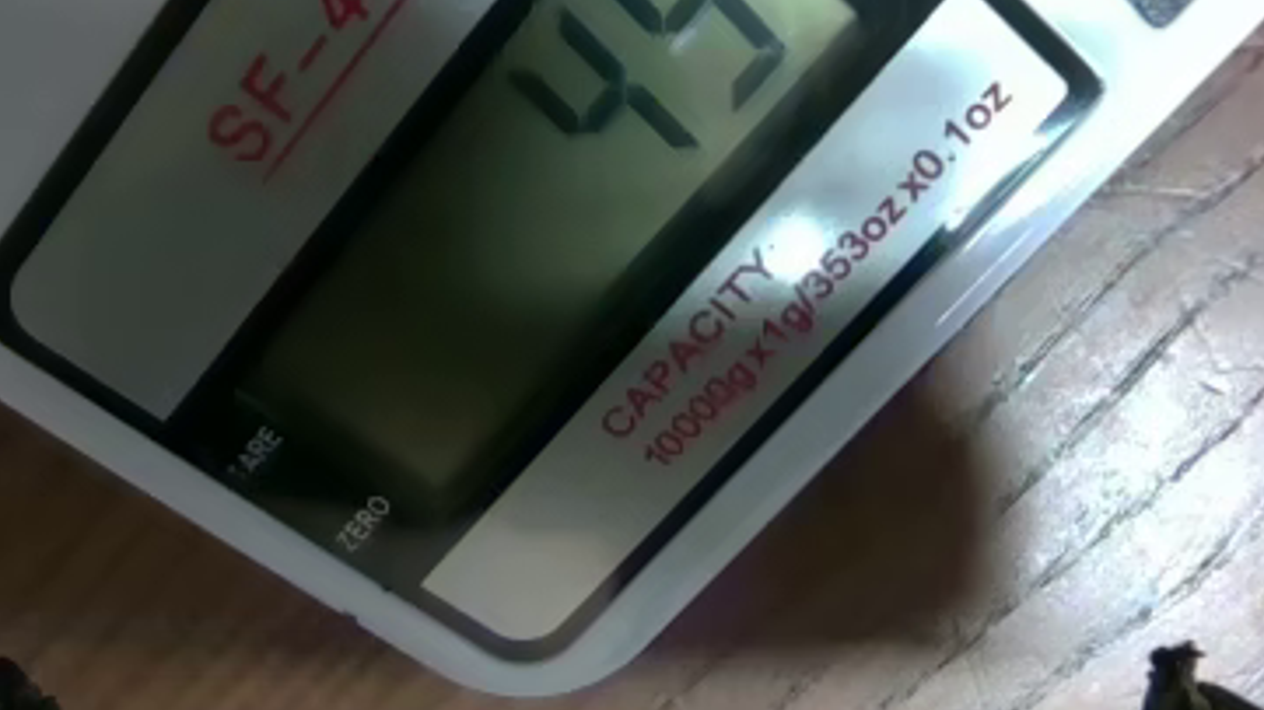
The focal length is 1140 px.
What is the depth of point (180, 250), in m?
0.085
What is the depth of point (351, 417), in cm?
9.1
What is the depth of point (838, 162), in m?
0.087
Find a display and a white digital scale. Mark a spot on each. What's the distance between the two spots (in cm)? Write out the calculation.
Display: at (674, 40), depth: about 8.3 cm
White digital scale: at (439, 99), depth: about 8.3 cm
Difference in the image plane: about 1.8 cm
Depth difference = 8.3 - 8.3 = 0.0 cm
Distance = sqrt(difference in the image plane^2 + depth difference^2) = sqrt(1.8^2 + 0.0^2) = 1.8 cm
